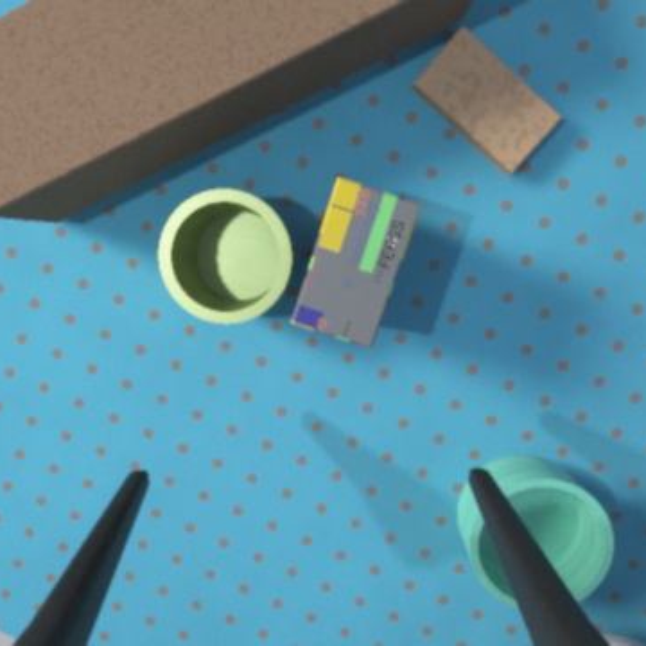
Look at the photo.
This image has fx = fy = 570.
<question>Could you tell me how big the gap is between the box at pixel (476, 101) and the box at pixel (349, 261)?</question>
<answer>0.040 meters</answer>
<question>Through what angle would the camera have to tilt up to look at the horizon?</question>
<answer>82°</answer>
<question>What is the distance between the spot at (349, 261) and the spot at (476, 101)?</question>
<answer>0.095 meters</answer>
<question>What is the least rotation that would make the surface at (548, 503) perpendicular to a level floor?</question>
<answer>90°</answer>
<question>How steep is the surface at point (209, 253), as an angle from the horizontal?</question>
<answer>0°</answer>
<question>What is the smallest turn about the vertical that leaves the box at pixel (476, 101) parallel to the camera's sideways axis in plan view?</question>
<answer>41°</answer>
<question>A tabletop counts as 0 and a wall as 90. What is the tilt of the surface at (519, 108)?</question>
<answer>0°</answer>
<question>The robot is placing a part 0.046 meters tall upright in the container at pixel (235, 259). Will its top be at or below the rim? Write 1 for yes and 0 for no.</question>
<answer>0</answer>
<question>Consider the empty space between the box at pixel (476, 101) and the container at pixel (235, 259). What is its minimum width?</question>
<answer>0.075 meters</answer>
